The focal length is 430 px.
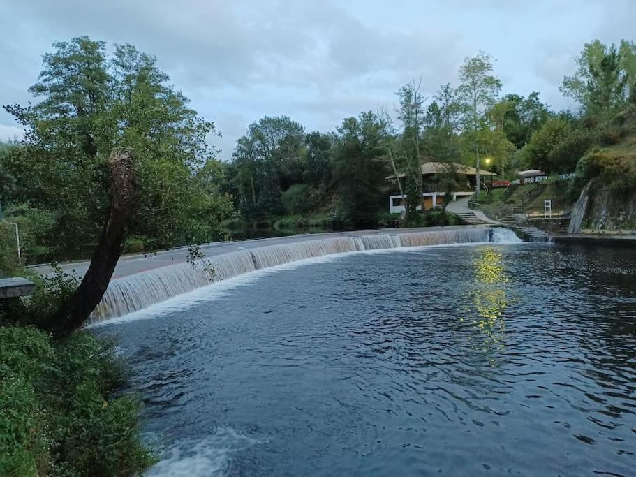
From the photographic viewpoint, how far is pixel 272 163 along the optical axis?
62594 millimetres

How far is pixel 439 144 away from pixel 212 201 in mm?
32422

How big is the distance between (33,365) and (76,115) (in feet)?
90.1

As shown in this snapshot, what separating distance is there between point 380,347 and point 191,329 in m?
4.11

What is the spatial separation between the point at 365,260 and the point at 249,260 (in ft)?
18.0

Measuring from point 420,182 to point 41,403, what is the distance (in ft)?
114

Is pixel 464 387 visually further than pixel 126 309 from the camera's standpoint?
No

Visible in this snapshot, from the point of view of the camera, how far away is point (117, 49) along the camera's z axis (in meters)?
31.2

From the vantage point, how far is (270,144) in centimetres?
6638

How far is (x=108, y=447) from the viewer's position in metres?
4.08

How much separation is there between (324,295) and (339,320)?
8.70 feet

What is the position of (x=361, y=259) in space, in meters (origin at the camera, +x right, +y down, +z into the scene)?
(2.01, 0.97, 20.16)

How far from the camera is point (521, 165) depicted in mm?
49094

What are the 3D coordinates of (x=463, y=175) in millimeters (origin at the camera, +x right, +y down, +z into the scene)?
(14229, -6157, 42594)

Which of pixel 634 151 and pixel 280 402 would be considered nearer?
pixel 280 402

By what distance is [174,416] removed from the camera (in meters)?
5.51

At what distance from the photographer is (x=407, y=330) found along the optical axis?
8.87 meters

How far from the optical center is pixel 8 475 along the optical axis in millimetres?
2881

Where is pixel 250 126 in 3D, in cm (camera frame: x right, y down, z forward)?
(-1020, -1699, 6612)

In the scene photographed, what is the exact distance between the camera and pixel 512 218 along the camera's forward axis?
99.7 feet

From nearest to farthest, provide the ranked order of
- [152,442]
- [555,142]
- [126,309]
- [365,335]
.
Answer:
[152,442]
[365,335]
[126,309]
[555,142]

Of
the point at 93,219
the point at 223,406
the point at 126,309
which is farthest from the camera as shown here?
the point at 126,309

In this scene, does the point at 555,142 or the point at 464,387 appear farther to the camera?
the point at 555,142
